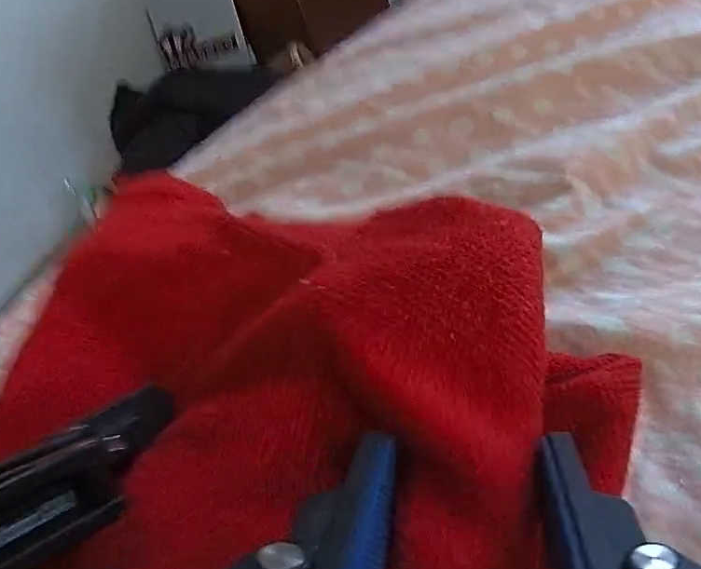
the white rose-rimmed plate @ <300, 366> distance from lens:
White rose-rimmed plate not found
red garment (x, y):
<362, 331>
